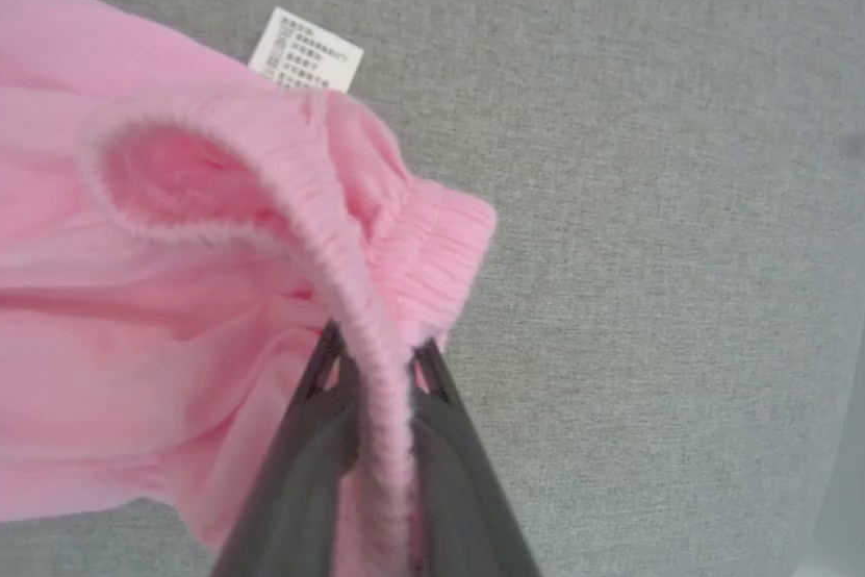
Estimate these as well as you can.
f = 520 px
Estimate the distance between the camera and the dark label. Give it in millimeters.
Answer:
The camera can't see the dark label from here.
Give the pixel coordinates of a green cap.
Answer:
I'd need a view that shows the green cap, and this one doesn't.
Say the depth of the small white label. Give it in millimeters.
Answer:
140 mm.
